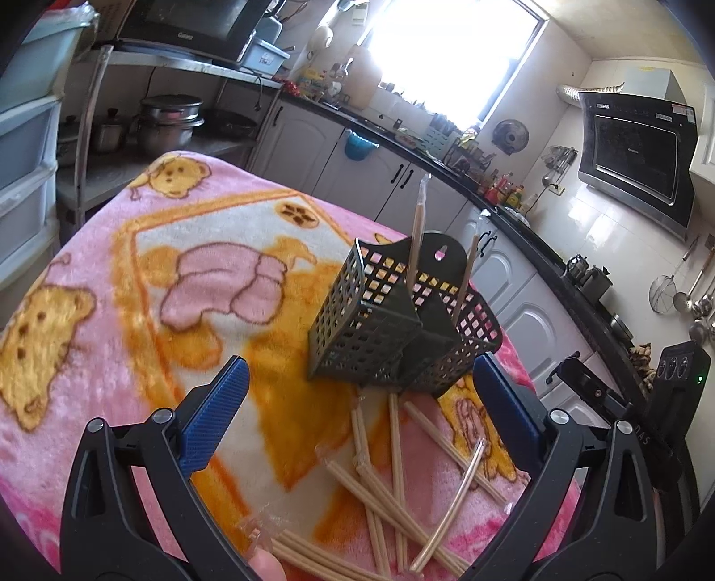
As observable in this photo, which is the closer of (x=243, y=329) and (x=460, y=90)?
(x=243, y=329)

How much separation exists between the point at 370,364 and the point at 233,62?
1.07 meters

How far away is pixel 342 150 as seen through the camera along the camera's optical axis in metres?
1.38

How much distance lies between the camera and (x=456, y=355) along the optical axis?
26.6 centimetres

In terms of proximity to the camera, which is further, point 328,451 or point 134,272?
point 134,272

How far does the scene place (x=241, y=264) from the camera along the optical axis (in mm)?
325

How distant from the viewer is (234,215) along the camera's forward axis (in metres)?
0.40

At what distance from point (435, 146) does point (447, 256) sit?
1.88 metres

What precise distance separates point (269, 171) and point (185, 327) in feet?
4.84

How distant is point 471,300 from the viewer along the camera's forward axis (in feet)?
1.03

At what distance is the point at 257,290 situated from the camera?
1.008 ft

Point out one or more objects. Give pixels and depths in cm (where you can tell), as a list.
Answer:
- dark mesh utensil holder (393, 322)
- blanket (134, 277): 22.1 cm
- loose chopsticks (397, 483): 19.9 cm

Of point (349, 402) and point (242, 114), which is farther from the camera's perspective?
point (242, 114)

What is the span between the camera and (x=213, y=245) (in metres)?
0.32

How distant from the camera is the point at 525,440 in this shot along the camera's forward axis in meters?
0.07

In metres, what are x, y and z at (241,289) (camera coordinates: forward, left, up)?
(0.295, 0.131, -0.005)

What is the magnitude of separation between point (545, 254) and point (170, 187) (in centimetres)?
142.6

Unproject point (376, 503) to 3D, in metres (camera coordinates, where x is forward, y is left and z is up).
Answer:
(0.171, -0.015, -0.176)
